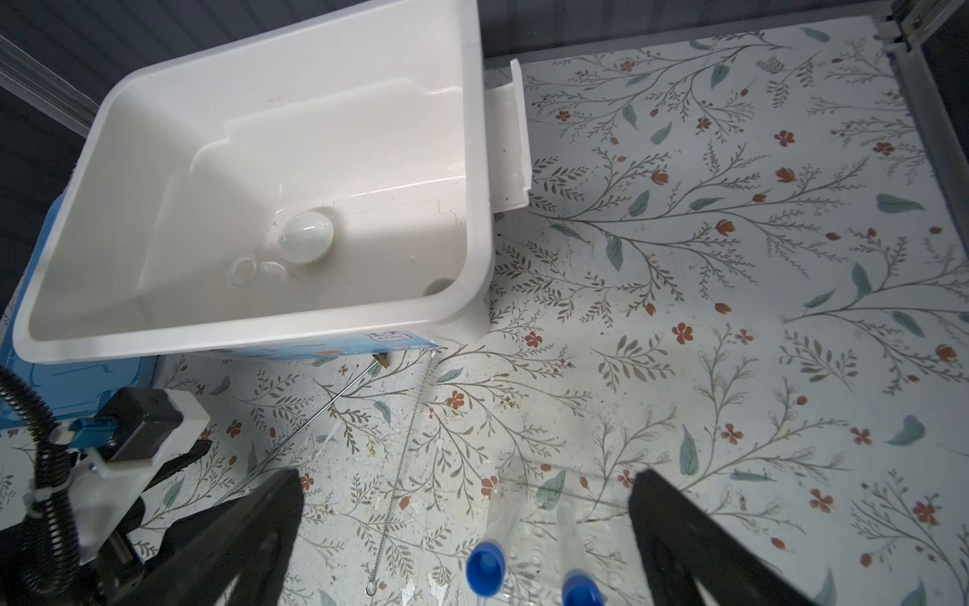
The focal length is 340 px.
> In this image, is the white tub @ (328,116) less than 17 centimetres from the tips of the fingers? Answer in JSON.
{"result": false}
